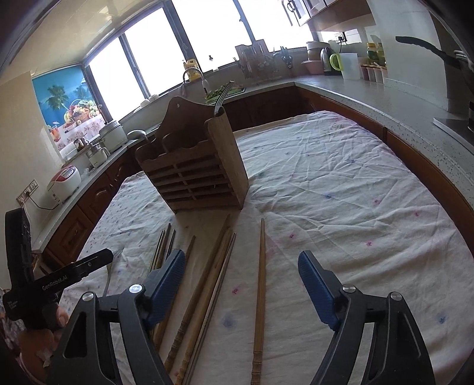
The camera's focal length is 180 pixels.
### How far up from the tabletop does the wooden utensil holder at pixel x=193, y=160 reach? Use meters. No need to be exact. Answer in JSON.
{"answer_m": 0.16}

